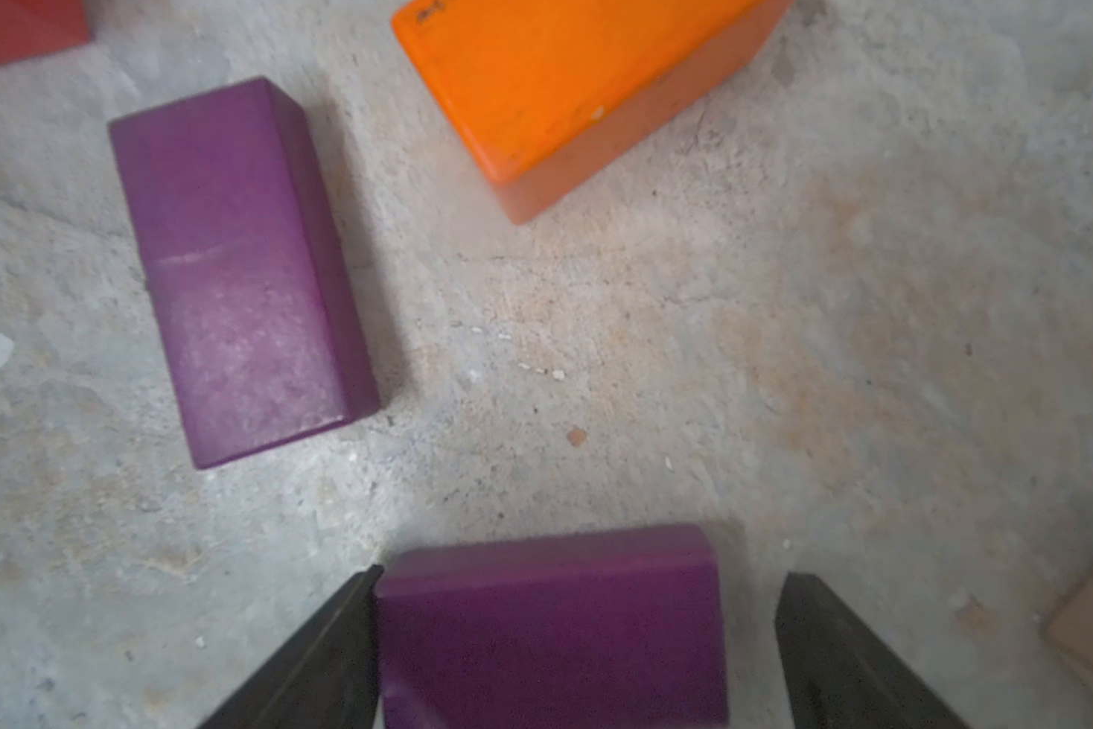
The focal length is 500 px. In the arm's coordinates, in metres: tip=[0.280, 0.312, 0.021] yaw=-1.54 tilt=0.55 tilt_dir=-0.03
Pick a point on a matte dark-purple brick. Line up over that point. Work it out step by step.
Matte dark-purple brick: at (555, 633)
Spot straight below the gripper: (591, 582)
Gap right in the image ≈ -0.006 m
Gap up in the image ≈ -0.004 m
Image right, in the arm's axes = (cos(yaw), sin(yaw)) = (cos(-1.54), sin(-1.54)) = (0.031, -1.000)
Image up, in the arm's axes = (-sin(yaw), cos(yaw)) = (1.000, 0.031)
Move = gap right * image right + gap up * image up = -0.006 * (0.031, -1.000) + (-0.004) * (1.000, 0.031) = (-0.004, 0.006) m
New position = tip + move = (0.280, 0.312) + (-0.004, 0.006) = (0.276, 0.318) m
Distance to move = sqrt((-0.004)^2 + 0.006^2) = 0.007 m
Lined up before the move (within 0.02 m)? 0.007 < 0.02, so yes
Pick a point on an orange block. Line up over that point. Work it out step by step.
Orange block: at (609, 15)
Spot straight below the gripper: (591, 582)
Gap right in the image ≈ 0.002 m
Gap up in the image ≈ 0.087 m
Image right, in the arm's axes = (cos(yaw), sin(yaw)) = (cos(-1.54), sin(-1.54)) = (0.031, -1.000)
Image up, in the arm's axes = (-sin(yaw), cos(yaw)) = (1.000, 0.031)
Move = gap right * image right + gap up * image up = 0.002 * (0.031, -1.000) + 0.087 * (1.000, 0.031) = (0.087, 0.001) m
New position = tip + move = (0.280, 0.312) + (0.087, 0.001) = (0.367, 0.313) m
Distance to move = sqrt(0.087^2 + 0.001^2) = 0.087 m
Lined up before the move (within 0.02 m)? 0.087 >= 0.02, so no
